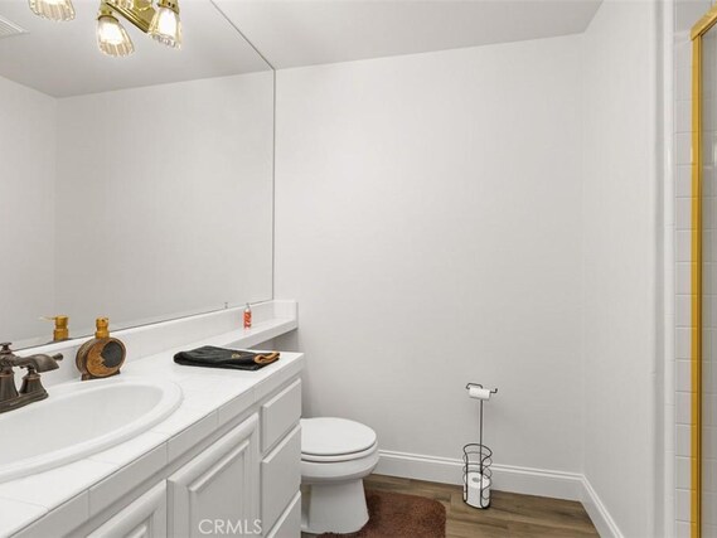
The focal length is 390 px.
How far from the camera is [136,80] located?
158 cm

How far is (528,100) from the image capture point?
2010mm

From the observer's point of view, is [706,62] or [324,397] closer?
[706,62]

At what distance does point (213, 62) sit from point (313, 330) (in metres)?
1.52

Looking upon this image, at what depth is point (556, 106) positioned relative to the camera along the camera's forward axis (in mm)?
1980

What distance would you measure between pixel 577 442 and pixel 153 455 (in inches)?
78.5

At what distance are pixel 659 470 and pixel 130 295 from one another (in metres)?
2.02

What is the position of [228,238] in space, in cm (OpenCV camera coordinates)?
(-69, -16, 212)

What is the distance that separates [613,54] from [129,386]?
7.23 ft

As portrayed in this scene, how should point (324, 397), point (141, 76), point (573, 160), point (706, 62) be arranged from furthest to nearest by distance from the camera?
1. point (324, 397)
2. point (573, 160)
3. point (141, 76)
4. point (706, 62)

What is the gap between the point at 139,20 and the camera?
57.7 inches

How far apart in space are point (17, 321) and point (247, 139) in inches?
55.7

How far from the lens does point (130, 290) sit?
1.53m

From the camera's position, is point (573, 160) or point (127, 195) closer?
point (127, 195)

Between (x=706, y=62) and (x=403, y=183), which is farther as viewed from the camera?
(x=403, y=183)

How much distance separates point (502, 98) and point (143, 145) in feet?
5.66

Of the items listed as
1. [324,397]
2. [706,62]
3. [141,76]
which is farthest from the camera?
[324,397]

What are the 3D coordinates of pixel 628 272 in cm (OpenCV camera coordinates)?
(107, 1, 151)

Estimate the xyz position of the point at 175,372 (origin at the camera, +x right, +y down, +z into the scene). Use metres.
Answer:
(-0.60, 0.34, 1.32)

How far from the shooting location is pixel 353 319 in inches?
89.2

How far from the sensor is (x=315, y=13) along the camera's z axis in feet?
6.19

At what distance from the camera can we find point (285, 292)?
2.38m

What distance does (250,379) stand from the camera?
3.99 ft
